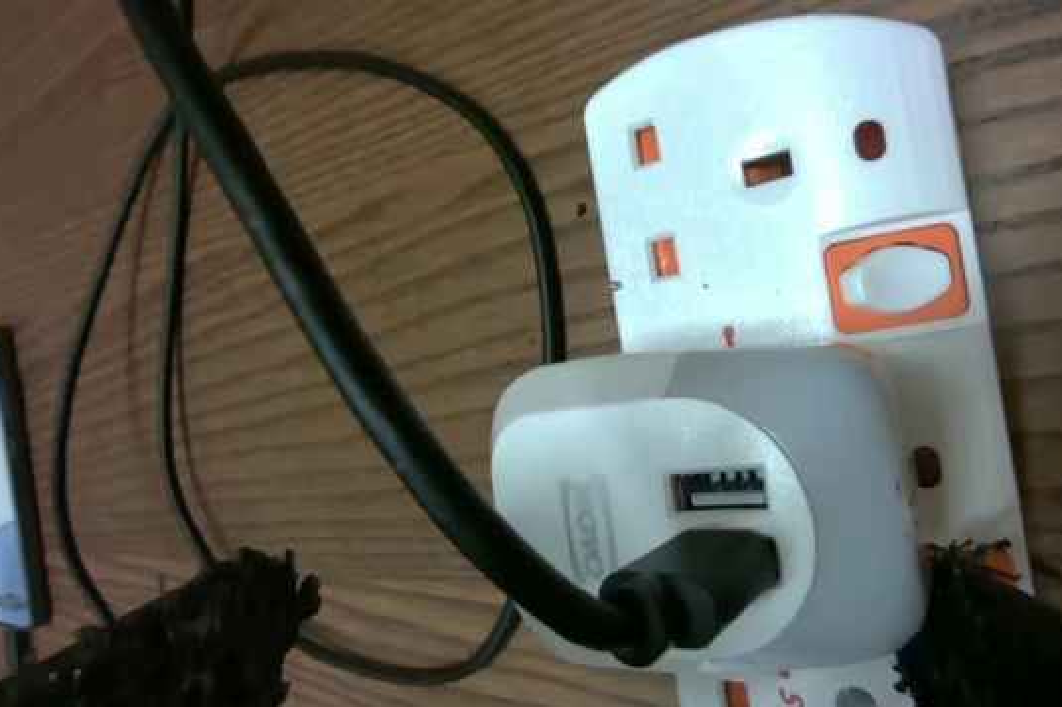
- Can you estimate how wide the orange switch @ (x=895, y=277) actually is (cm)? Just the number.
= 1.5
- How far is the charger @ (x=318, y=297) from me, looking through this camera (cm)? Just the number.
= 5.7
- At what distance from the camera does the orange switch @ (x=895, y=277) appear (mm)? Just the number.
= 105
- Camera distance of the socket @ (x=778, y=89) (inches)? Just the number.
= 4.3
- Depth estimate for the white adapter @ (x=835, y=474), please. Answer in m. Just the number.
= 0.080
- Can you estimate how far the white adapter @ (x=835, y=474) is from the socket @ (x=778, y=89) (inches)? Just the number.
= 2.7
